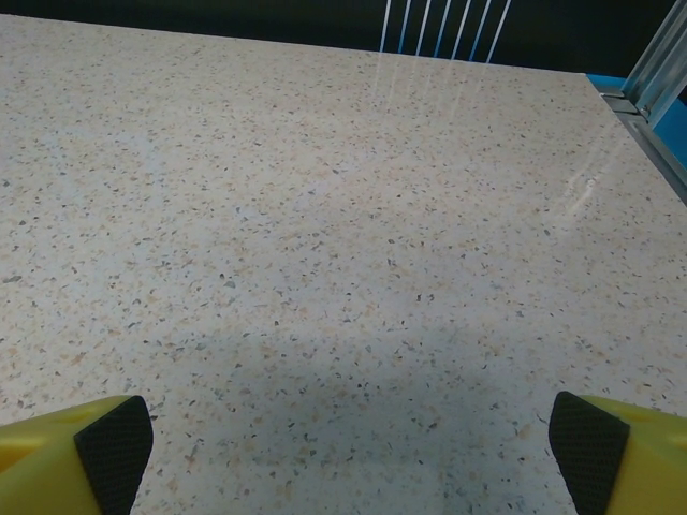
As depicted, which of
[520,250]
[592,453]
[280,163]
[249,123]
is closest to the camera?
[592,453]

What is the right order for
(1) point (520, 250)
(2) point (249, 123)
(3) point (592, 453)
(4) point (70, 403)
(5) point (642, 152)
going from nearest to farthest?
1. (3) point (592, 453)
2. (4) point (70, 403)
3. (1) point (520, 250)
4. (2) point (249, 123)
5. (5) point (642, 152)

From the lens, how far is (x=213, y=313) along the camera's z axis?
7.75 inches

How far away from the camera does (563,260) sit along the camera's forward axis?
0.799 ft

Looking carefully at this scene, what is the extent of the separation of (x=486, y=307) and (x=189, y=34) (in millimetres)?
354

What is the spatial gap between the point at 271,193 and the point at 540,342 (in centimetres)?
16.9

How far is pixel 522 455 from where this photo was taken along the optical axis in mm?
169

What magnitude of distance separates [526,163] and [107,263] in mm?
276

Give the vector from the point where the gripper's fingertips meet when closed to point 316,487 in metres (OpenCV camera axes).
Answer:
(-0.012, 0.049, 0.061)

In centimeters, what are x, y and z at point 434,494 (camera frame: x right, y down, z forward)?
(3.4, 8.7, 15.7)

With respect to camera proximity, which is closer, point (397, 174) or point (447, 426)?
point (447, 426)

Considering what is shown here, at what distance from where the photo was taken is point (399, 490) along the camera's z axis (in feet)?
0.513

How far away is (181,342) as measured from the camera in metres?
0.186

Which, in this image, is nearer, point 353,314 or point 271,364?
point 271,364

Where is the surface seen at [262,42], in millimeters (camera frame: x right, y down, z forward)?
(-76, -201, 383)

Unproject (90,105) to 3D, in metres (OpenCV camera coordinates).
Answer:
(-0.179, -0.110, 0.292)

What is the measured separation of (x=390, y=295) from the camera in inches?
8.42

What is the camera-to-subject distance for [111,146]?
10.49 inches

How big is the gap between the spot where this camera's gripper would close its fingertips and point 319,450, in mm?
81

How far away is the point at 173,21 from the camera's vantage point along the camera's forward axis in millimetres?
405

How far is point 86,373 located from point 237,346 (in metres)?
0.062

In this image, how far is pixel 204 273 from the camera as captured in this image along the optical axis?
0.692 feet

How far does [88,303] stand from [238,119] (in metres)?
0.167

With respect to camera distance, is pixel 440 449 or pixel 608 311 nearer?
pixel 440 449

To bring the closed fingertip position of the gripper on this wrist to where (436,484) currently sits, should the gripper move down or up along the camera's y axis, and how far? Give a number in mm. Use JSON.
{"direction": "down", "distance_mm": 50}

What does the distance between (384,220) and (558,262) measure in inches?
4.07

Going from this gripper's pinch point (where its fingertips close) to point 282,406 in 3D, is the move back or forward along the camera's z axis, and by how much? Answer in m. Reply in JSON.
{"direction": "forward", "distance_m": 0.079}
